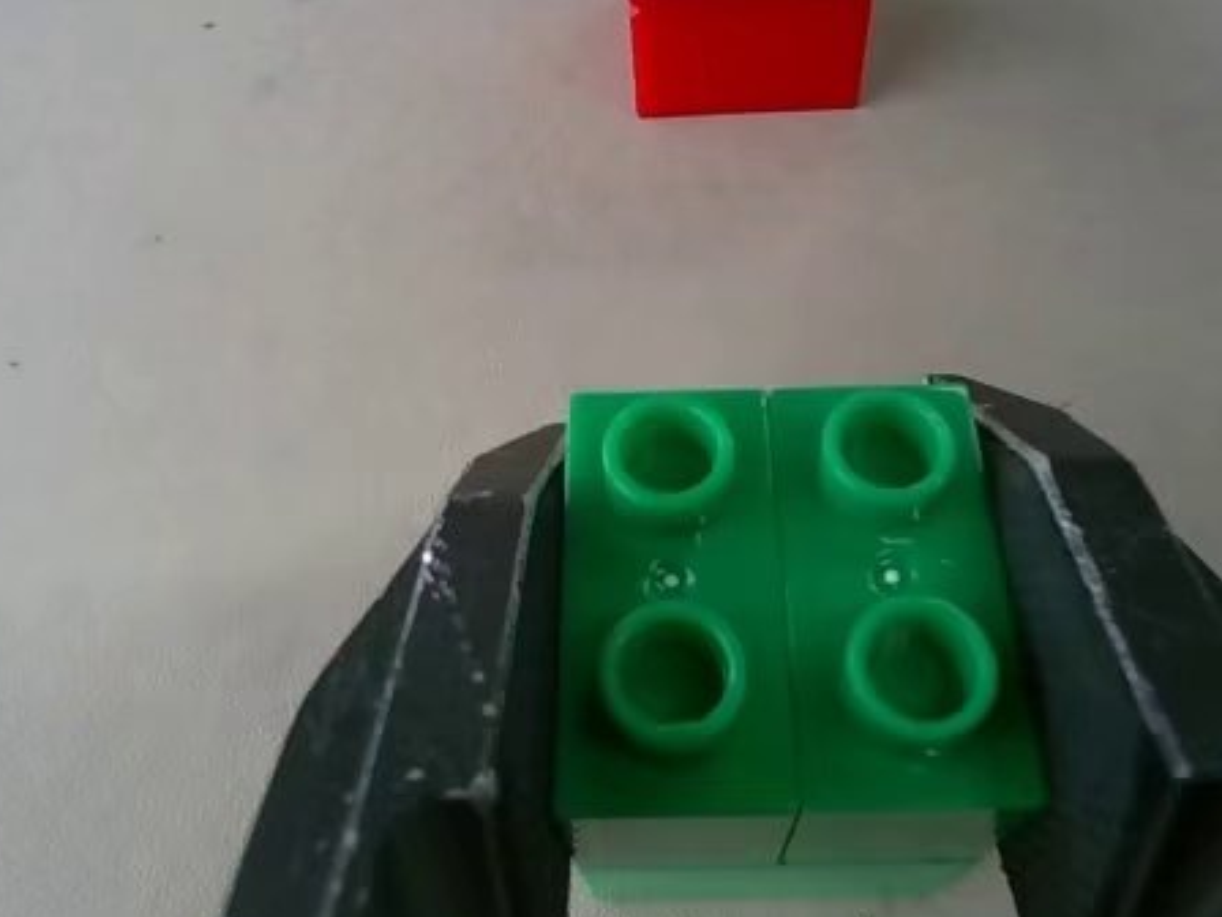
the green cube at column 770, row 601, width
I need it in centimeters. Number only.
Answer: 3.2
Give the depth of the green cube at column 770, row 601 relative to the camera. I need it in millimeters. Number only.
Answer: 78
